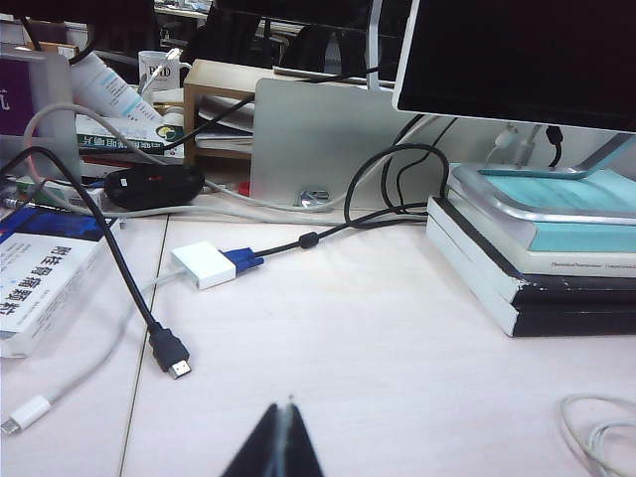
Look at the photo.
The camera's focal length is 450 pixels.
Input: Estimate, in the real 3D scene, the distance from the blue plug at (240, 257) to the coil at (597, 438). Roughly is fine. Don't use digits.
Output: Thirty-three centimetres.
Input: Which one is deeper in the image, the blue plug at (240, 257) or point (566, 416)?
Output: The blue plug at (240, 257).
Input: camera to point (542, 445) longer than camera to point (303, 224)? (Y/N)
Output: N.
